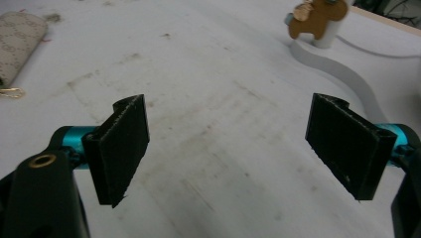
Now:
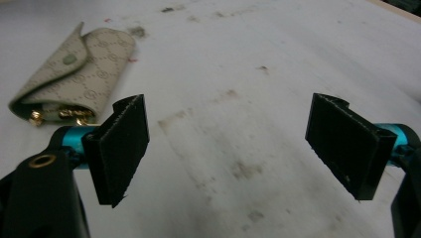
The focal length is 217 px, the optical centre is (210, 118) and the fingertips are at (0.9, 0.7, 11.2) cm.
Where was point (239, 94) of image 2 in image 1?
[142, 56]
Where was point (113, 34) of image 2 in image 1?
[21, 16]
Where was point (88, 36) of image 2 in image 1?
out of view
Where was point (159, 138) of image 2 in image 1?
[67, 93]
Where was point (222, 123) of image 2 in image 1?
[125, 77]
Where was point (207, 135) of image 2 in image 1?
[110, 87]
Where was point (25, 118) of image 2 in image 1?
out of view
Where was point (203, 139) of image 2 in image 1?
[106, 90]
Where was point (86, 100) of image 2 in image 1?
out of view
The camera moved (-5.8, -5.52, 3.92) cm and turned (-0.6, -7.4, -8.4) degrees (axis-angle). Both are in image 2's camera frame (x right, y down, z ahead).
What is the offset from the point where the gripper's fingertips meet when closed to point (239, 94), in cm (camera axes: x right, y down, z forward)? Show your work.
In image 1: (142, 56)
Lens distortion: small
Without the rotation = (142, 56) rotated by (0.6, 7.4, 8.4) degrees = (181, 48)
Parallax in x = 181 - 239 = -58 px
Pixels from centre = 181 - 210 = -29 px
Depth = (focal length · move right - pixels from centre · move ahead) / parallax = (217 · (-5.8) - (-29) · 3.92) / (-58) = (-1258.6 - (-113.68)) / (-58) = -1144.92 / (-58) = 19.7 cm
Right of the camera = (x - centre x) · depth / focal length = (239 - 210) · 19.7 / 217 = 2.6 cm
Down from the camera = (y - centre y) · depth / focal length = (94 - 118) · 19.7 / 217 = -2.2 cm
Offset = (right, down, depth) - fingertips = (2.6, -2.2, 19.7) - (0.9, 0.7, 11.2) = (1.7, -2.9, 8.5) cm
Would the fingertips close on that exact spot? no
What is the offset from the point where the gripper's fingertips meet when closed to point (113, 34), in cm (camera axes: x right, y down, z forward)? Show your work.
In image 1: (21, 16)
Lens distortion: small
Without the rotation = (21, 16) rotated by (0.6, 7.4, 8.4) degrees = (80, 0)
Parallax in y = 0 - 34 = -34 px
Pixels from centre = 0 - 118 = -118 px
Depth = (focal length · move down - pixels from centre · move ahead) / parallax = (217 · (-5.52) - (-118) · 3.92) / (-34) = (-1197.84 - (-462.56)) / (-34) = -735.28 / (-34) = 21.6 cm
Right of the camera ≈ -9.8 cm
Down from the camera ≈ -8.6 cm
Offset = (right, down, depth) - fingertips = (-9.8, -8.6, 21.6) - (0.9, 0.7, 11.2) = (-10.7, -9.3, 10.4) cm
Would the fingertips close on that exact spot? no
